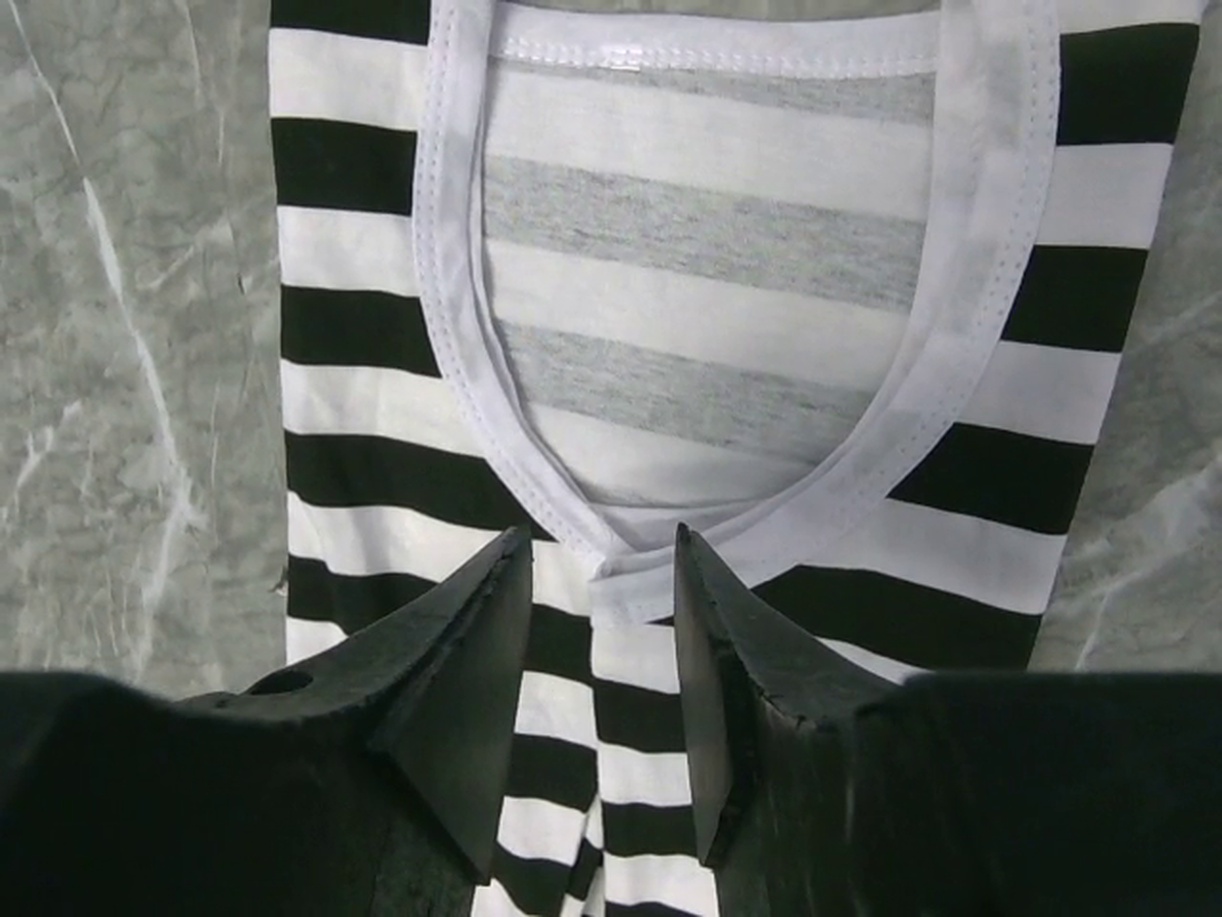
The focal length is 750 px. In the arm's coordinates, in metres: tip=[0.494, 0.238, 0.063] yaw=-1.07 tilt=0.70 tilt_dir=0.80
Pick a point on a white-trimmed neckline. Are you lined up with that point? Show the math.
White-trimmed neckline: pixel (986, 218)
Spot straight below the gripper: (649, 490)
Offset right in the picture ≈ 0.074 m
Offset up in the picture ≈ 0.064 m
Picture right, in the arm's axes = (cos(yaw), sin(yaw)) = (cos(-1.07), sin(-1.07)) = (0.480, -0.877)
Picture up, in the arm's axes = (-sin(yaw), cos(yaw)) = (0.877, 0.480)
Move = offset right × picture right + offset up × picture up = 0.074 × (0.480, -0.877) + 0.064 × (0.877, 0.480) = (0.092, -0.034) m
Goal = tip + move = (0.494, 0.238) + (0.092, -0.034) = (0.586, 0.204) m
Length of the move = √(0.092² + (-0.034)²) = 0.098 m
Lined up (within 0.02 m)? 0.098 ≥ 0.02, so no
